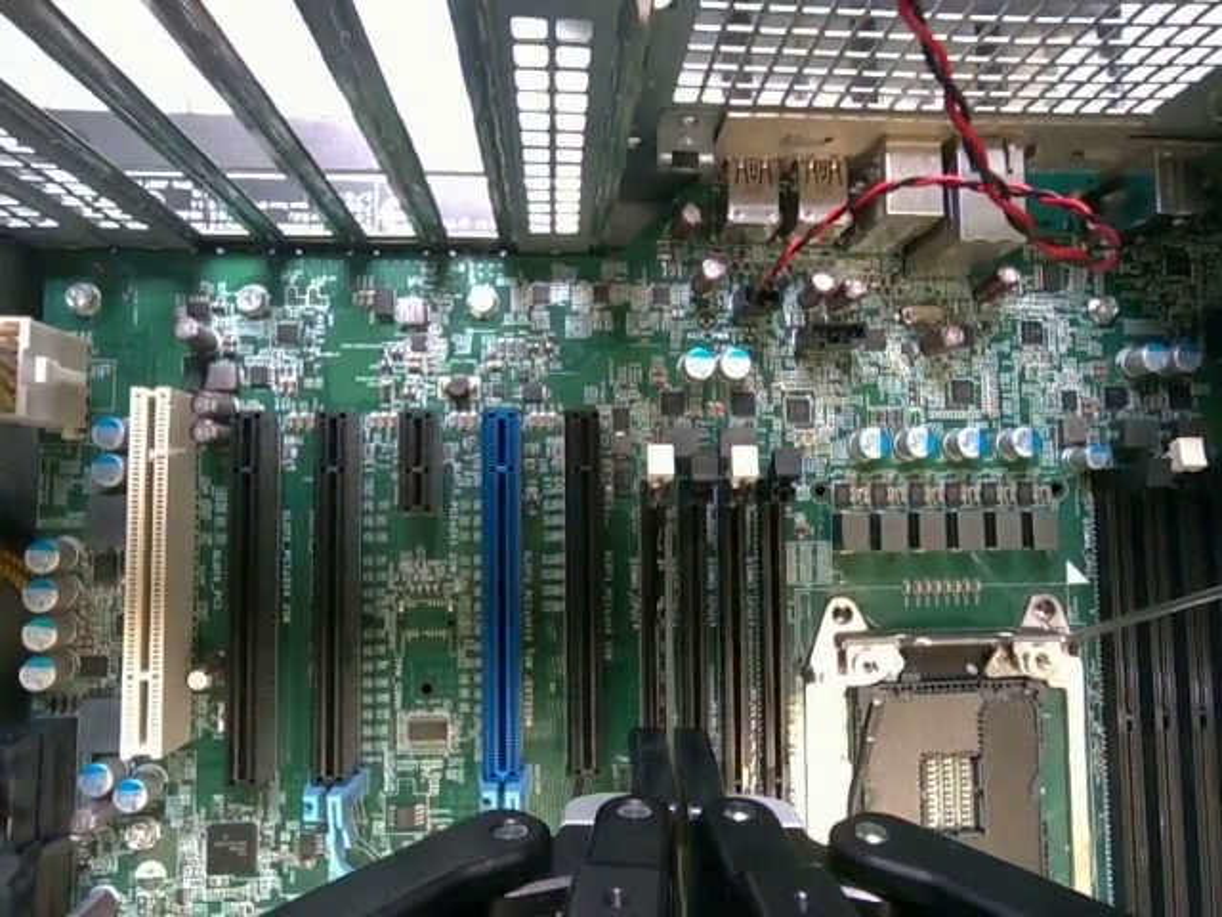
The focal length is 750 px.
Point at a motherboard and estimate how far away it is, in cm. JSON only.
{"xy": [401, 530], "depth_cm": 19.2}
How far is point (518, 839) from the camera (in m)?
0.09
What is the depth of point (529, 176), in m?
0.15
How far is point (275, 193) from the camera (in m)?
0.17
